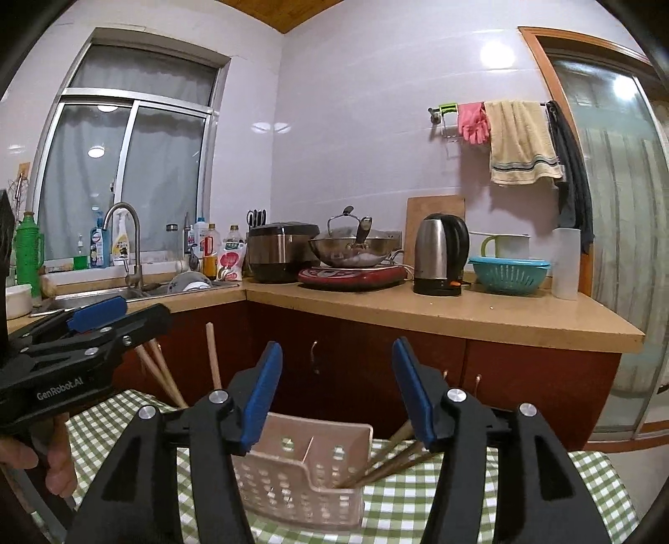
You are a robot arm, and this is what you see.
Operator: What's the depth of point (441,314) in this frame?
Options: 49.2 cm | 86.4 cm
Robot: 49.2 cm
Operator: Compared to point (263,481), how much farther from the lens is point (332,164)?
Options: 240.4 cm | 111.2 cm
Robot: 111.2 cm
Operator: Camera distance of point (204,162)?
Options: 131.9 cm | 227.3 cm
Robot: 131.9 cm
